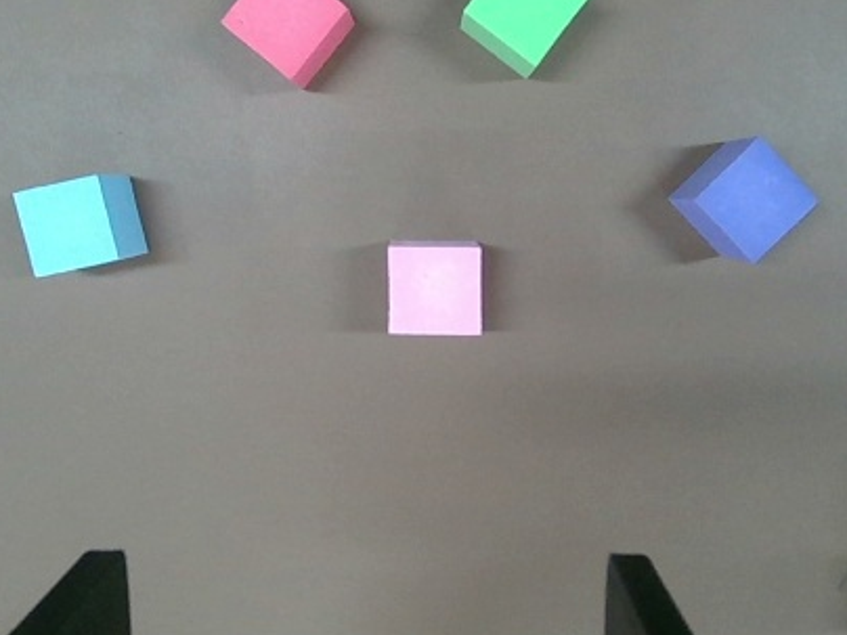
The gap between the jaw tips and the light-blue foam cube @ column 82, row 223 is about 45 centimetres.
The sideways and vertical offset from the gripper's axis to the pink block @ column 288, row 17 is 7 centimetres to the left and 21 centimetres up.
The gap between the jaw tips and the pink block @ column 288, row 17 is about 44 centimetres.
